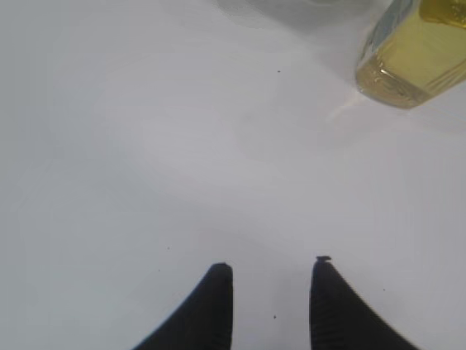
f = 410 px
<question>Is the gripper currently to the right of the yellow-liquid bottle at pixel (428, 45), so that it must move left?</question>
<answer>no</answer>
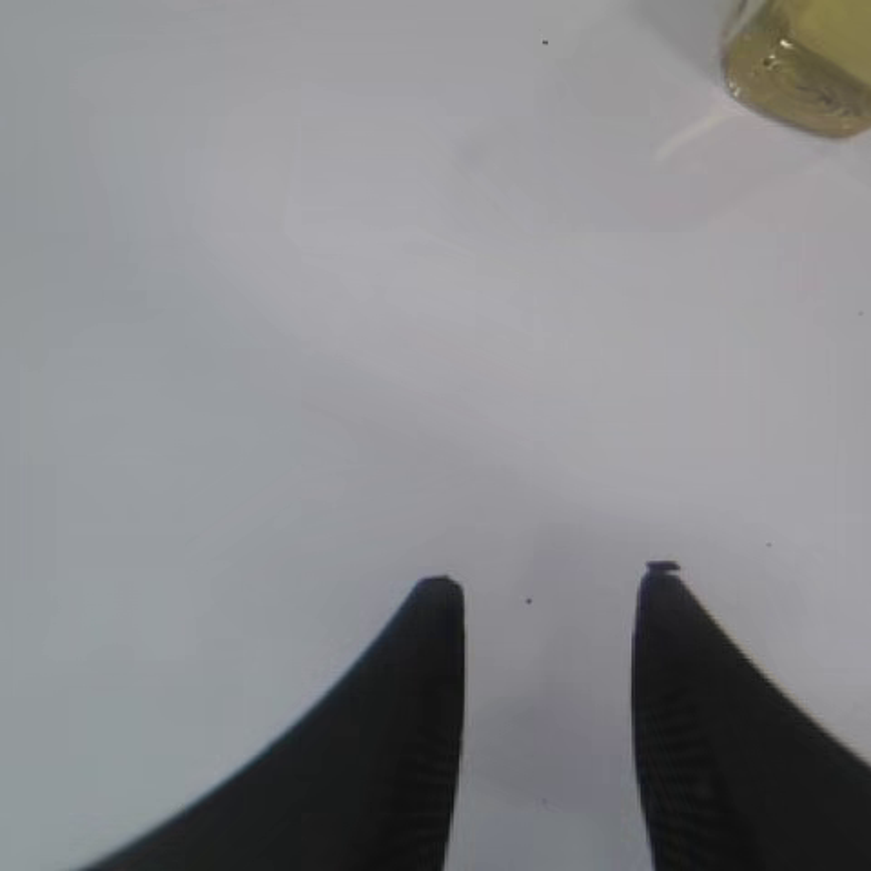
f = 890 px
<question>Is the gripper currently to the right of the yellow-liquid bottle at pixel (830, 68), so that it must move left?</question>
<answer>no</answer>
